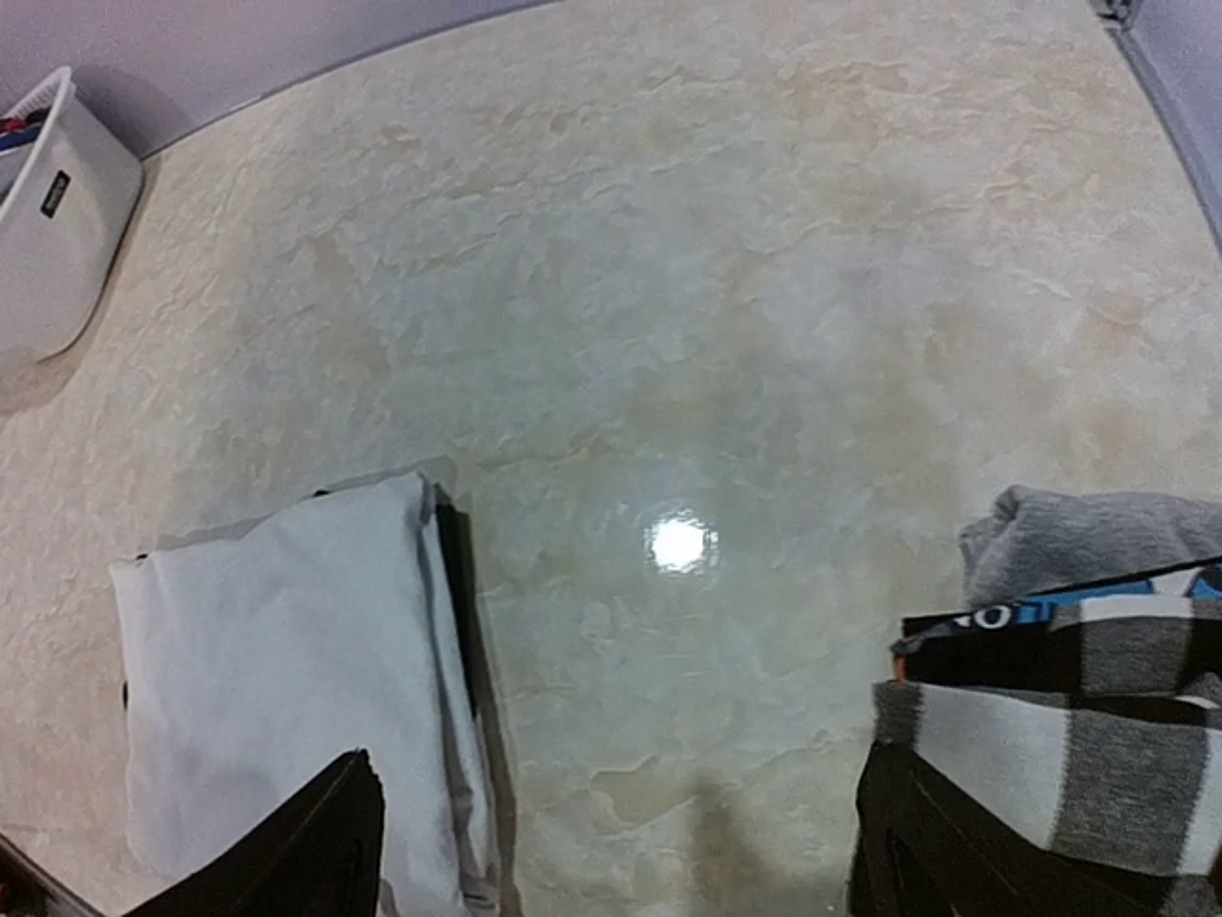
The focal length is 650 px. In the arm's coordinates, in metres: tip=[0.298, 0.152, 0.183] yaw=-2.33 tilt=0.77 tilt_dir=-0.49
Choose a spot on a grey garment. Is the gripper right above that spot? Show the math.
Grey garment: at (1041, 539)
Going straight down, the gripper lands at: (727, 704)
Error right in the image ≈ 0.127 m
Error up in the image ≈ 0.051 m
Image right, in the arm's axes = (cos(yaw), sin(yaw)) = (cos(-2.33), sin(-2.33)) = (-0.688, -0.725)
Image up, in the arm's axes = (-sin(yaw), cos(yaw)) = (0.725, -0.688)
Move = error right · image right + error up · image up = 0.127 · (-0.688, -0.725) + 0.051 · (0.725, -0.688) = (-0.050, -0.127) m
Target = tip + move = (0.298, 0.152) + (-0.050, -0.127) = (0.248, 0.025) m
Length of the move = √((-0.050)² + (-0.127)²) = 0.136 m
Lined up (within 0.02 m)? 0.136 ≥ 0.02, so no
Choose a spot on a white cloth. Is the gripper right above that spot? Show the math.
White cloth: at (291, 644)
Going straight down, the gripper lands at: (727, 704)
Error right in the image ≈ -0.205 m
Error up in the image ≈ 0.022 m
Image right, in the arm's axes = (cos(yaw), sin(yaw)) = (cos(-2.33), sin(-2.33)) = (-0.688, -0.725)
Image up, in the arm's axes = (-sin(yaw), cos(yaw)) = (0.725, -0.688)
Move = error right · image right + error up · image up = -0.205 · (-0.688, -0.725) + 0.022 · (0.725, -0.688) = (0.157, 0.133) m
Target = tip + move = (0.298, 0.152) + (0.157, 0.133) = (0.455, 0.285) m
Length of the move = √(0.157² + 0.133²) = 0.206 m
Lined up (within 0.02 m)? 0.206 ≥ 0.02, so no
